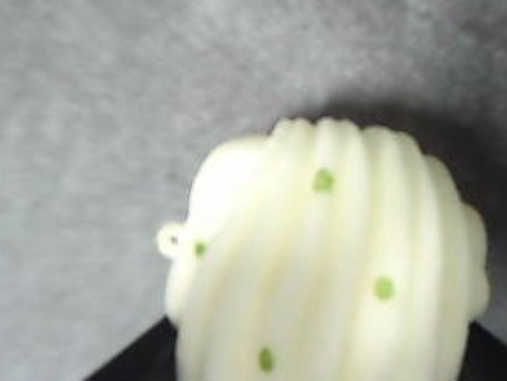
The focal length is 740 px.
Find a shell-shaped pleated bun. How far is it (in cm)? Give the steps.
Location: (323, 318)
Edges: (176, 329), (489, 291)
Size in the image = √((489 - 176)² + (329 - 291)²) = 315 px
Physical size ≈ 4.3 cm
Distance from the camera = focal length × physical size / size in the image = 740 × 4.3 / 315 = 10.1 cm
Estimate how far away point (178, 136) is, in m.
0.131
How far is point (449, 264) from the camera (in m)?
0.097
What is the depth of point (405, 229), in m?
0.097
